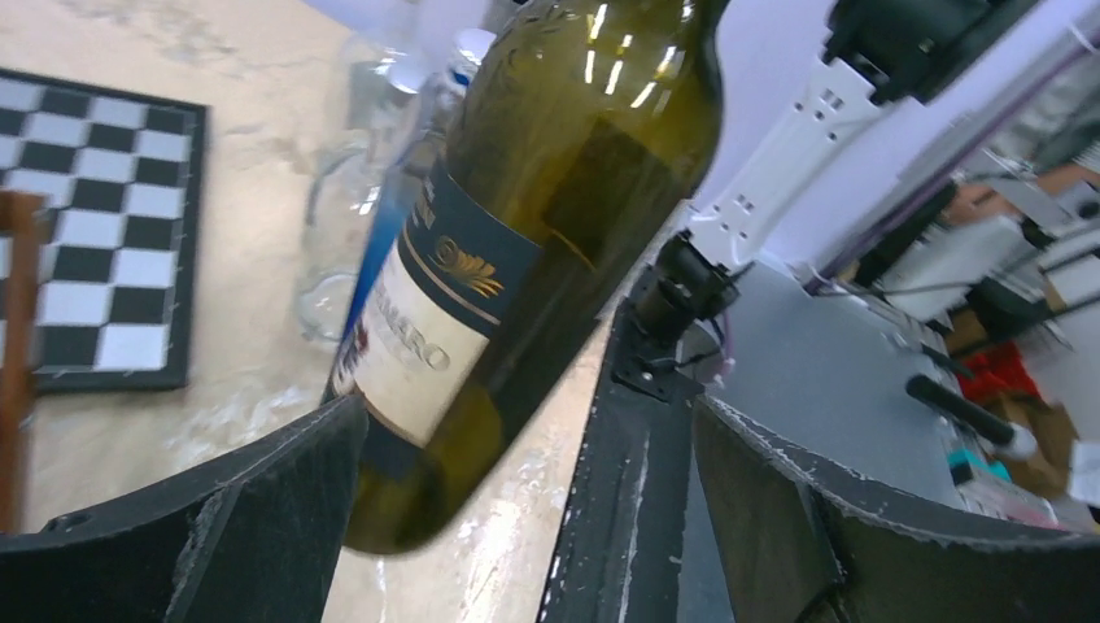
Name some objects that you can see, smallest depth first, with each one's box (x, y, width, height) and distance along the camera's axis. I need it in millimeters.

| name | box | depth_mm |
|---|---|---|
| black and white checkerboard | [0, 70, 206, 321] | 458 |
| clear plastic bottle | [294, 0, 134, 345] | 496 |

